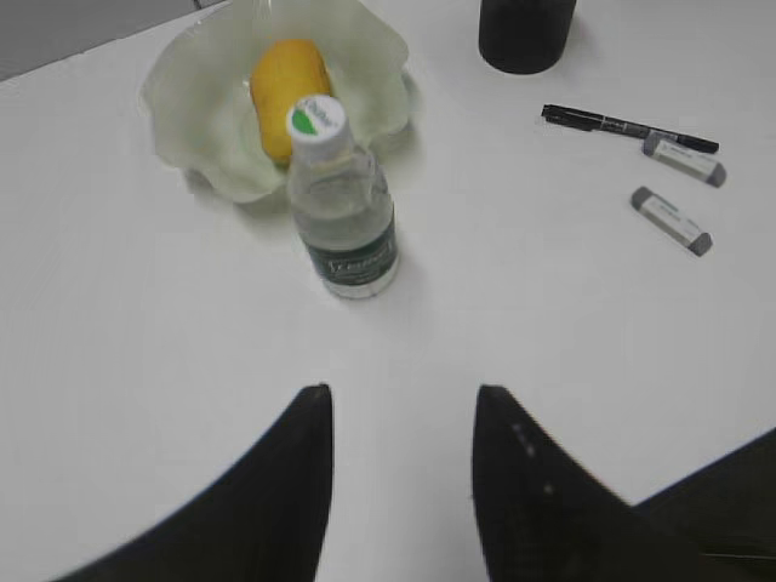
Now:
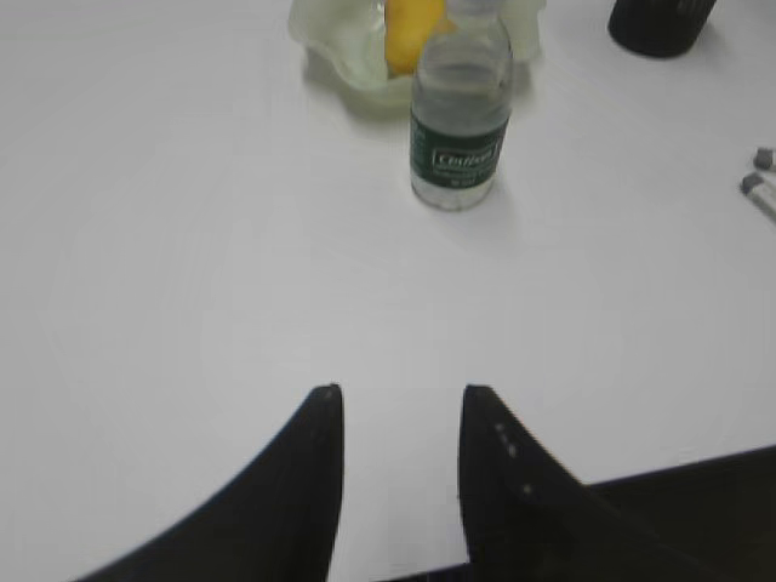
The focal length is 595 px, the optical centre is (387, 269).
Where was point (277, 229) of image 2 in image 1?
[199, 364]
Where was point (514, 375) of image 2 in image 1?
[459, 461]
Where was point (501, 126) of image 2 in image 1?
[387, 227]
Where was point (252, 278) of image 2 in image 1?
[186, 425]
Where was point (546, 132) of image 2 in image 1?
[440, 186]
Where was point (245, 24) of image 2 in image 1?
[114, 134]
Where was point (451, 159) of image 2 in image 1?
[349, 265]
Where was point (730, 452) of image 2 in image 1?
[667, 487]
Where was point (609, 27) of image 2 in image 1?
[480, 48]
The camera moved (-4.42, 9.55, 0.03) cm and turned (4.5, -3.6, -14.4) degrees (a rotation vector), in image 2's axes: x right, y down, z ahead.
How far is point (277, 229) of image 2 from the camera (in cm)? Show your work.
Same point in image 1: (199, 364)
Lens distortion: small
With the camera's turn undone = (199, 364) rotated by (-4.5, 3.6, 14.4) degrees = (214, 365)
Shift in y = 365 - 229 = 136 px
Pixels from centre = 365 - 269 = 96 px
Depth = (focal length × move down - pixels from centre × move ahead) / shift = (595 × 9.55 - 96 × 0.03) / 136 = (5682.25 - 2.88) / 136 = 5679.37 / 136 = 41.8 cm
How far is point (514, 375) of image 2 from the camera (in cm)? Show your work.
Same point in image 1: (459, 461)
Lens distortion: small
With the camera's turn undone = (459, 461) rotated by (-4.5, 3.6, 14.4) degrees = (442, 532)
Shift in y = 532 - 375 = 157 px
Pixels from centre = 532 - 269 = 263 px
Depth = (focal length × move down - pixels from centre × move ahead) / shift = (595 × 9.55 - 263 × 0.03) / 157 = (5682.25 - 7.89) / 157 = 5674.36 / 157 = 36.1 cm
